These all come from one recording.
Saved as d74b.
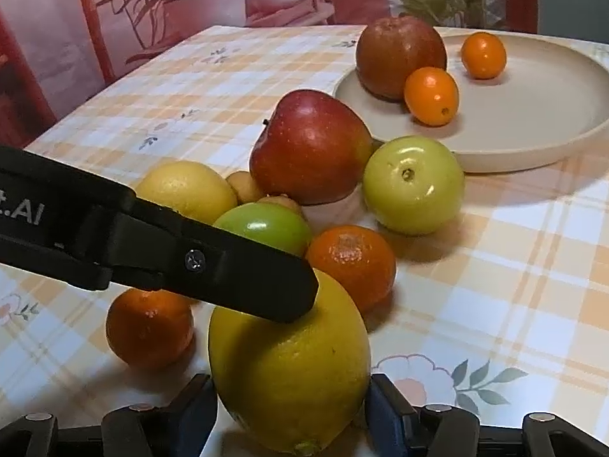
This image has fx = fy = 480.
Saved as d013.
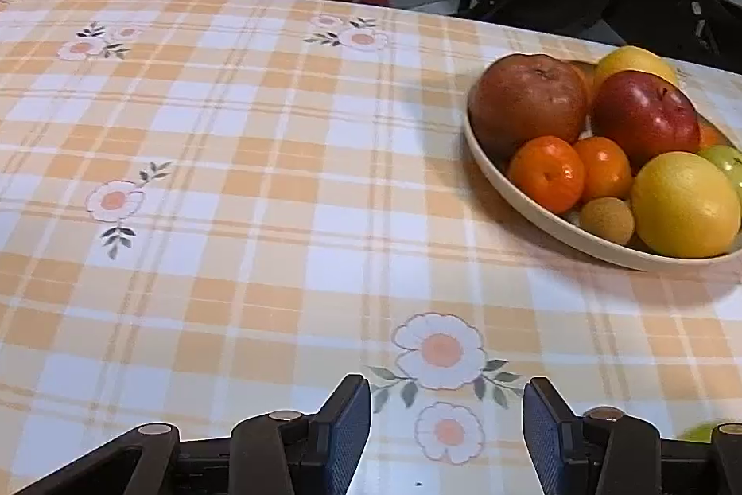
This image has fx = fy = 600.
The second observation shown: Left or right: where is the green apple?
right
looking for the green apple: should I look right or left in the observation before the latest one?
right
